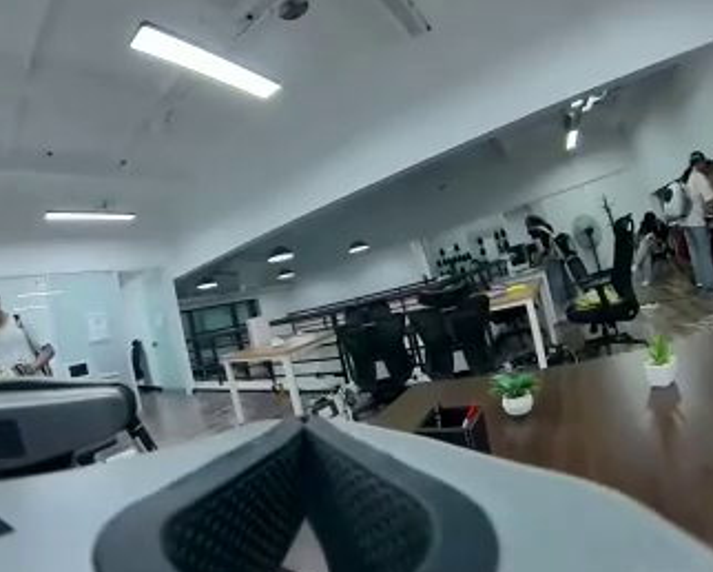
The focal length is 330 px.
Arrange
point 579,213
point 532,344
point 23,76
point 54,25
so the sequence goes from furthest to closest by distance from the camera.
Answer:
point 579,213 > point 532,344 > point 23,76 > point 54,25

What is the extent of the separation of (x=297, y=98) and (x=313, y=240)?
2.36 metres

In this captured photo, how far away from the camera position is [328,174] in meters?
3.70

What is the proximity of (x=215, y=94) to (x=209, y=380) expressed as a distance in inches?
181.79

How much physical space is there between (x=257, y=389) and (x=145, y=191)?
399.7 centimetres

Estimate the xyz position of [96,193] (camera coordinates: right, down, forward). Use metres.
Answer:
(-4.240, -1.461, 4.339)

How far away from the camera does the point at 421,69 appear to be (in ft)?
9.63

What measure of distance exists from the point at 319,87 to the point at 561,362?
378.8 centimetres

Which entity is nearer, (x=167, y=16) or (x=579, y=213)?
(x=167, y=16)

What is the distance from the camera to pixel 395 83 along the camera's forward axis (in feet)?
10.20

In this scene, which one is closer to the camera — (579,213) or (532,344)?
(532,344)

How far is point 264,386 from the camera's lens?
4.61 meters

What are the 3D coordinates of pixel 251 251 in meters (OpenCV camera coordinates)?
(-1.772, -0.572, 5.419)

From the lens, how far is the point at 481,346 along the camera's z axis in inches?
87.82

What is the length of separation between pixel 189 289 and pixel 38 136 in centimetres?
342.4

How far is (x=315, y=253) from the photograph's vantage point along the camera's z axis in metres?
5.49

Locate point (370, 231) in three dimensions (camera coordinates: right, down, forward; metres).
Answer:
(0.238, -0.858, 5.266)

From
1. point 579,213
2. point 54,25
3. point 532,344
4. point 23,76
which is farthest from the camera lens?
point 579,213

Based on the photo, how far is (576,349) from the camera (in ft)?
9.93

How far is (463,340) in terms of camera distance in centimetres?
221.0

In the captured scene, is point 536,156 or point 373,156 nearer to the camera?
point 373,156

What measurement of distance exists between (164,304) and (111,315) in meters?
0.96

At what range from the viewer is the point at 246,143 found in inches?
167.88
